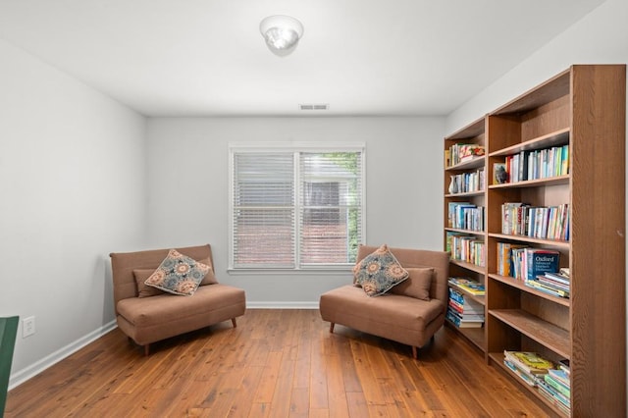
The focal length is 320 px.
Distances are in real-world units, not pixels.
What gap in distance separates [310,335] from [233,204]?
189 centimetres

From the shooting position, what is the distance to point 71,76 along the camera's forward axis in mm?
2857

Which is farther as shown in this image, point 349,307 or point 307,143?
point 307,143

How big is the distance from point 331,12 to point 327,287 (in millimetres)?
3110

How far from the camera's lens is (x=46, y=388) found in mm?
2311

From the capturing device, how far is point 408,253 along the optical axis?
3465mm

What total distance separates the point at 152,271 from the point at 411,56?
10.4 feet

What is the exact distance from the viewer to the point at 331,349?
9.59 feet

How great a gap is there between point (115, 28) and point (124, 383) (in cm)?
250

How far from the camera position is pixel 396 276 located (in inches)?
126

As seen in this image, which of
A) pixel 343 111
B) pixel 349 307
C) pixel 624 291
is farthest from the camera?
pixel 343 111

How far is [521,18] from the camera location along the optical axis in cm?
200

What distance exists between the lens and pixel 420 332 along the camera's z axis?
8.80ft

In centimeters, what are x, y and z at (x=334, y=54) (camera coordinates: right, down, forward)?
(15, -119, 246)

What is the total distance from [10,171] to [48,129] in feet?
1.65

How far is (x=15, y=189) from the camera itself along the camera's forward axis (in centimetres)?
235

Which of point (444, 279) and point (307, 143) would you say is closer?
point (444, 279)

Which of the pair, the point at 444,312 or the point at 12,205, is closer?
the point at 12,205

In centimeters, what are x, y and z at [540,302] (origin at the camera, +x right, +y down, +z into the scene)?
(173, 72, 245)

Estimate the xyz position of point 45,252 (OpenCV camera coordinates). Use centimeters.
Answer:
(-218, 35, 259)

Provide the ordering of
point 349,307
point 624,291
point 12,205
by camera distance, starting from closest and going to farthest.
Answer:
point 624,291 → point 12,205 → point 349,307

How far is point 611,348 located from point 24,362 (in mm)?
3904

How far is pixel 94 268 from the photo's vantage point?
316 cm
